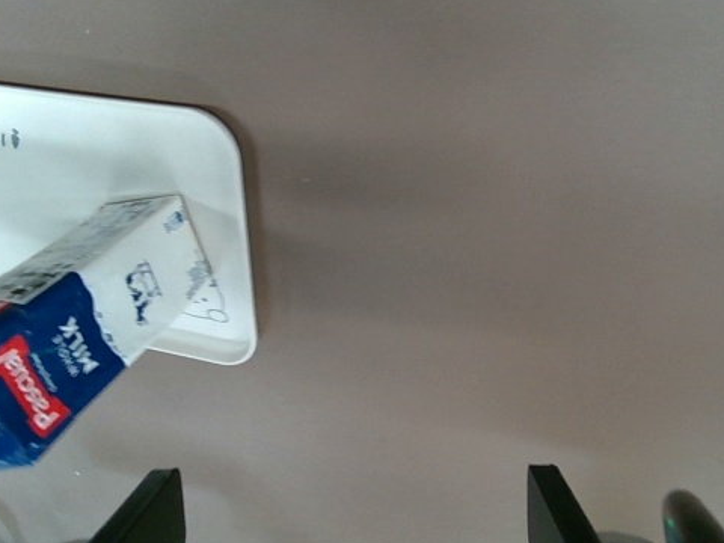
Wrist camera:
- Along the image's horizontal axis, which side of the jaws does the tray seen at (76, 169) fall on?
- Left.
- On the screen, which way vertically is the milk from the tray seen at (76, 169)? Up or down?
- Down.
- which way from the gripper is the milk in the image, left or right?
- Left.
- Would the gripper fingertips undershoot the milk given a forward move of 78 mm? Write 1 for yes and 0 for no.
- 1
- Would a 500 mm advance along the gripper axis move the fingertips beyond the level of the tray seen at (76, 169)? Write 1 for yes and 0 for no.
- 1
